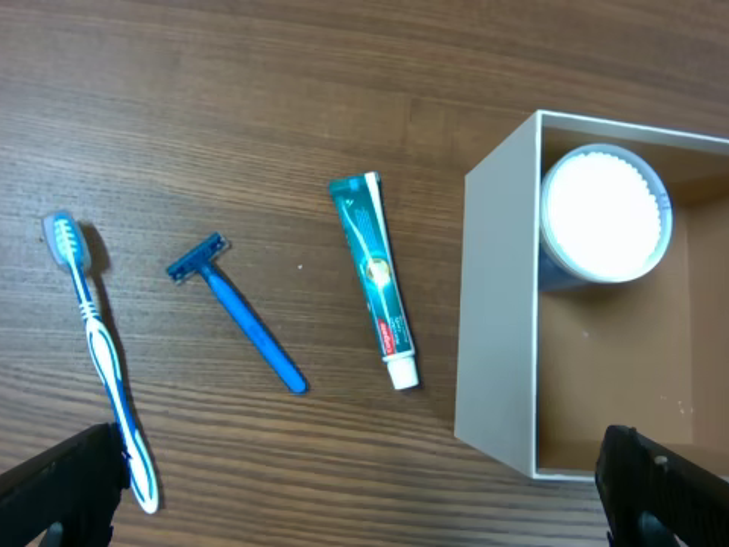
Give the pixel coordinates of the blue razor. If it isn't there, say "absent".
237,313

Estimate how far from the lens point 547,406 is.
Point 547,406 lies at roughly 341 mm from the camera.

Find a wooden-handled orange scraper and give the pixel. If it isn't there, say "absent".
absent

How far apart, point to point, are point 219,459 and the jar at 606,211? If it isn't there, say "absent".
Between point 219,459 and the jar at 606,211, the distance is 273 mm.

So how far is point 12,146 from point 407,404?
The 3D distance between point 12,146 and point 407,404 comes to 303 mm.

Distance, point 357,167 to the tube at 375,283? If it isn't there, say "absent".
Between point 357,167 and the tube at 375,283, the distance is 85 mm.

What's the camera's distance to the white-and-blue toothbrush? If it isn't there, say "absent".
Looking through the camera, the white-and-blue toothbrush is about 291 mm away.

